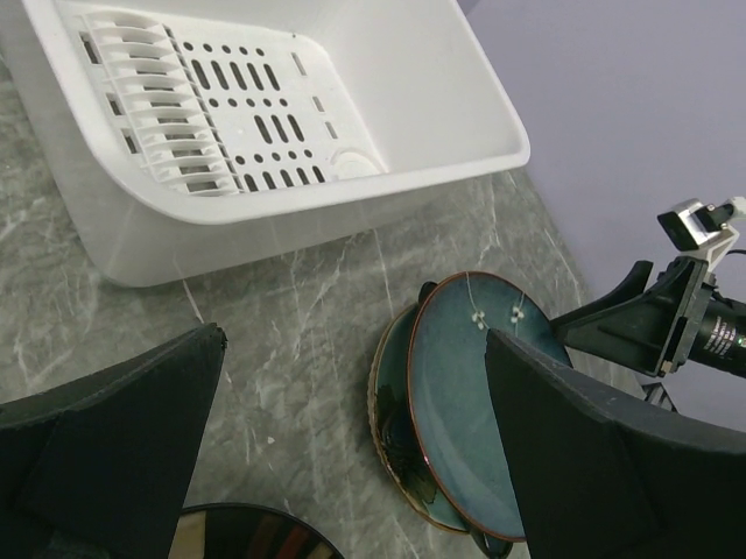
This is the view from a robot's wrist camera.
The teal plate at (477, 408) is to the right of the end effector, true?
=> yes
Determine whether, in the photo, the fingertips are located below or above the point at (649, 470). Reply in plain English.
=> The fingertips appear above the point at (649, 470) in the photo.
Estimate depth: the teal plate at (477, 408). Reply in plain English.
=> 0.369 m.
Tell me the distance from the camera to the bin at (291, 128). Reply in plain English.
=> It's 0.435 m away.
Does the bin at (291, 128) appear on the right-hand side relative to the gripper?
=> no
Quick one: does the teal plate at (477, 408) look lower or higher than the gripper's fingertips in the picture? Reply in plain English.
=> In the picture, the teal plate at (477, 408) appears lower than the gripper's fingertips.
